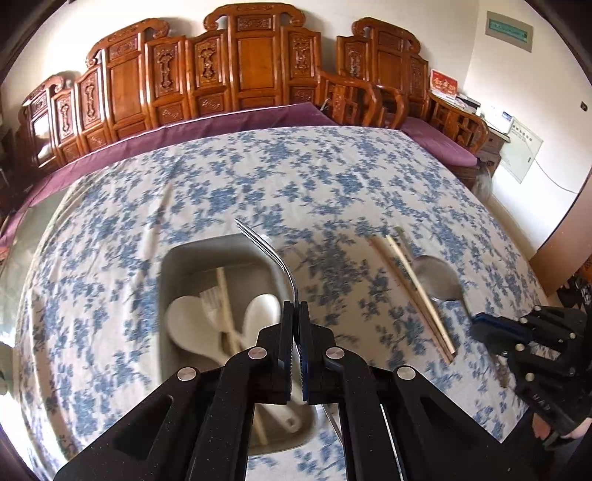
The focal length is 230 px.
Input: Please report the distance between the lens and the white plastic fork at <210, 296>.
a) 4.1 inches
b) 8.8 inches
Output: b)
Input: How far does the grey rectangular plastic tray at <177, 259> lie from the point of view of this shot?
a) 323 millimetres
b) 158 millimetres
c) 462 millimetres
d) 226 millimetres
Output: d)
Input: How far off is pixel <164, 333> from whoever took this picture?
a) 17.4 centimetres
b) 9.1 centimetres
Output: a)
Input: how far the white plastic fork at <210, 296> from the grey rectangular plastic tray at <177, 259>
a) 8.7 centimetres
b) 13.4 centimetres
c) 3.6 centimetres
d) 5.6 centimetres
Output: d)
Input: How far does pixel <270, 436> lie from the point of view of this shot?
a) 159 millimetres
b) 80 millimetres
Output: a)
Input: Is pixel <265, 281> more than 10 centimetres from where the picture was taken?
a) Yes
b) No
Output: a)
